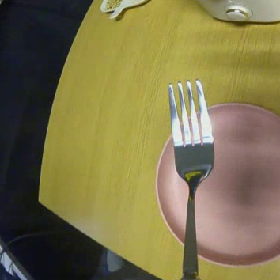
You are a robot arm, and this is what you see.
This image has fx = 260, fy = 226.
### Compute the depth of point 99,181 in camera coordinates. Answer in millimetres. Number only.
478

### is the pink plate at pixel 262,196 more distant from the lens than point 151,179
no

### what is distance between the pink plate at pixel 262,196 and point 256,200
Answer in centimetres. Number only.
0.9

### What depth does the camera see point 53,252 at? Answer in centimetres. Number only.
109.4

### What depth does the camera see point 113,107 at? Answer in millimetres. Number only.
472

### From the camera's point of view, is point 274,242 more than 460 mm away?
no

